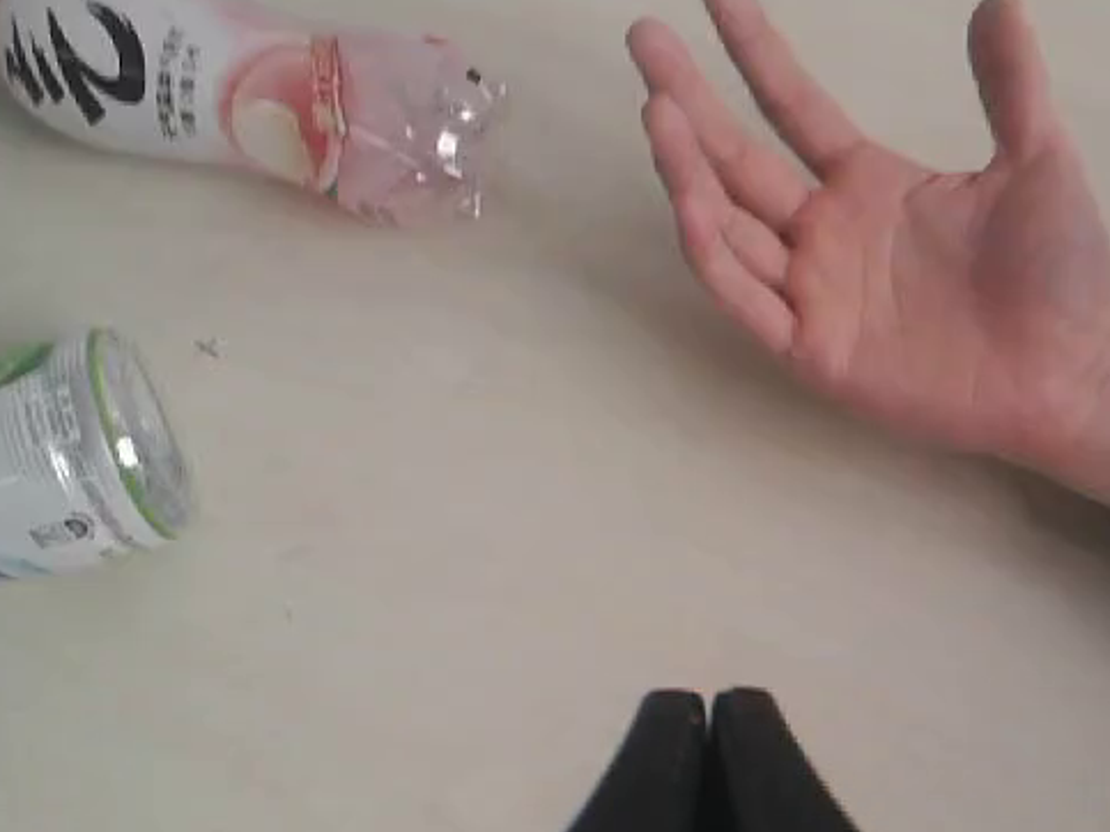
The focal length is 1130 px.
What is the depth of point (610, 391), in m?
0.40
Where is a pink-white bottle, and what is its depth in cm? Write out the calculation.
Pixel: (120, 54)
Edges: (213, 162), (252, 4)
Span in the image = √((252 − 213)² + (162 − 4)²) = 163 px
Physical span ≈ 5.5 cm
Distance from the camera = focal length × physical span ÷ span in the image = 1130 × 5.5 ÷ 163 = 38.1 cm
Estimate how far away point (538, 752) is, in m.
0.35
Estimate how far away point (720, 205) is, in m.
0.33
